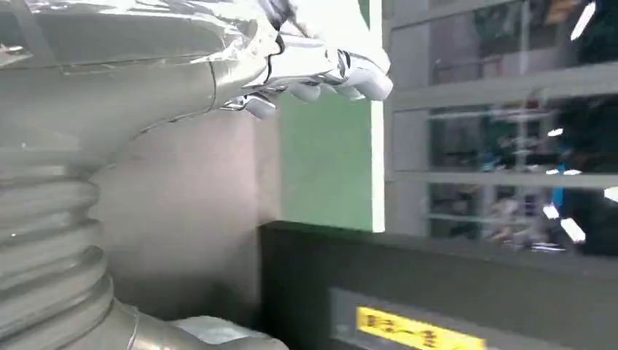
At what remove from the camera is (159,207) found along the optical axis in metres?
0.218

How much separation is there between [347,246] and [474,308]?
99 millimetres

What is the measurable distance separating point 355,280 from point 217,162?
0.489 ft

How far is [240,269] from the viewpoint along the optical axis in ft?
0.961

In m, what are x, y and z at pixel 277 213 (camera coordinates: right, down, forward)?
(-0.039, 0.039, 0.335)

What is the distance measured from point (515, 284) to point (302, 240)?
16.1 centimetres

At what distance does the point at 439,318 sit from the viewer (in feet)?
0.710

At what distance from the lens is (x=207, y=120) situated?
249mm

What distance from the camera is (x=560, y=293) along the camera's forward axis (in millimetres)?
176

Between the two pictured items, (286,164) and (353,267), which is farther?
(286,164)

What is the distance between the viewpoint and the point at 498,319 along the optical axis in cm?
19.5

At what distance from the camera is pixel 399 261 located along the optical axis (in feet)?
0.759

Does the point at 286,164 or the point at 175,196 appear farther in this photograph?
the point at 286,164

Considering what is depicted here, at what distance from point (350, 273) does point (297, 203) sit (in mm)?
141

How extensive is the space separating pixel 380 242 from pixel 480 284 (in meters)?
0.073

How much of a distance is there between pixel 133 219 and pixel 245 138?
121 mm

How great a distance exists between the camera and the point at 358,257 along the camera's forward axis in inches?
9.85

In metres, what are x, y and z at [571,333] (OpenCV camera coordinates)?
(0.145, 0.088, 0.173)

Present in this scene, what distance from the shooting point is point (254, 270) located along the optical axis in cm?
30.8

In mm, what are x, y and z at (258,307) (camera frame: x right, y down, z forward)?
(-56, 131, 312)

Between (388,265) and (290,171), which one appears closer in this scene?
(388,265)
